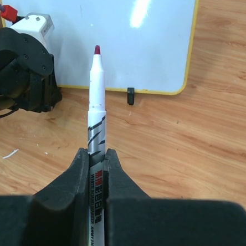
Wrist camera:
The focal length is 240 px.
<question>Looking at this photo, what's the depth of pixel (x=33, y=54)? (in centimeters) Roughly is fine. Number only.</question>
<answer>27</answer>
<question>Looking at this photo, what's the depth of the uncapped marker at (x=96, y=97)? (in centimeters) Roughly is fine. Number only.</question>
<answer>12</answer>
<question>Looking at this photo, what's the depth of pixel (x=192, y=175)? (in centimeters) Roughly is fine. Number only.</question>
<answer>41</answer>
<question>Looking at this photo, what's the depth of pixel (x=209, y=4)? (in centimeters) Roughly is fine. Number only.</question>
<answer>58</answer>
